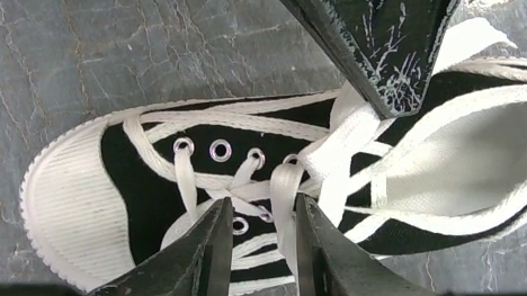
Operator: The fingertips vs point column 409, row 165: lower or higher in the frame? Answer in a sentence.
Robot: The fingertips are lower in the frame.
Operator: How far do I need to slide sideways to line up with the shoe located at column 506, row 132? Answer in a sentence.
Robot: To line the gripper up with the shoe located at column 506, row 132, it needs to move 0.105 metres right.
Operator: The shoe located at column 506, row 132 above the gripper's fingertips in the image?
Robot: Yes.
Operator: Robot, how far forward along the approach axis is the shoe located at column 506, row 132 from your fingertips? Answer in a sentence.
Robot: In the pointing direction, the distance still to close between the jaws and the shoe located at column 506, row 132 is 0.048 metres.
